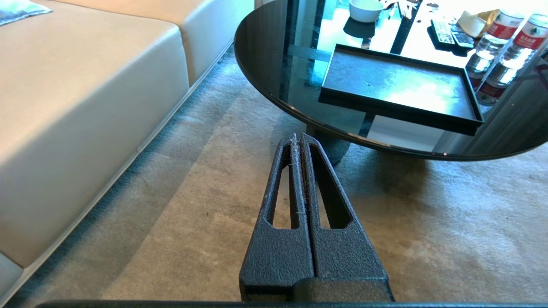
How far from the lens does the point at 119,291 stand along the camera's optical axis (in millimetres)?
748

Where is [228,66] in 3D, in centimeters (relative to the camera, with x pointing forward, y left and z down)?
(152.7, 24.1, -51.7)

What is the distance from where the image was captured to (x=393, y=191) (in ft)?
3.31

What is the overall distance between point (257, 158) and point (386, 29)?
644mm

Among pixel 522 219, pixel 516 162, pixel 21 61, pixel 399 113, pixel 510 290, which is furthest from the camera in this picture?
pixel 516 162

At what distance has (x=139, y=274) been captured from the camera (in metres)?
0.78

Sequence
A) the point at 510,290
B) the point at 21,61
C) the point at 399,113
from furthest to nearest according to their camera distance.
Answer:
the point at 510,290
the point at 21,61
the point at 399,113

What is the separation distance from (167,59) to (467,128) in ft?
2.88

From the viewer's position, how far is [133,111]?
814 mm

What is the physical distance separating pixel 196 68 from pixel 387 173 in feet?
2.83

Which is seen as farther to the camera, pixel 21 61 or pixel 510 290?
pixel 510 290

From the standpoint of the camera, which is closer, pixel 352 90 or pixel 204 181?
pixel 352 90

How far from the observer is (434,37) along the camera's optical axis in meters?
0.91

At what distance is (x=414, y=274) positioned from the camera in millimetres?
809

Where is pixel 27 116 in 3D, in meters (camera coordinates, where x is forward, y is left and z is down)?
(0.573, 0.503, -0.094)

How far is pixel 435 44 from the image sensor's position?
0.88 m

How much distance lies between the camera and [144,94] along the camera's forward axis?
850mm

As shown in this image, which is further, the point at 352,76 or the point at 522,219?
the point at 522,219

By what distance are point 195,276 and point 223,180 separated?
1.124ft

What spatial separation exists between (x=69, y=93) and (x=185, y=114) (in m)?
0.63

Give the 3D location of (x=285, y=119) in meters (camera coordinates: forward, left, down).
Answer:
(1.245, -0.055, -0.186)

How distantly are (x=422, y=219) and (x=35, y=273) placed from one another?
1162 millimetres

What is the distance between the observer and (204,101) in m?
1.32
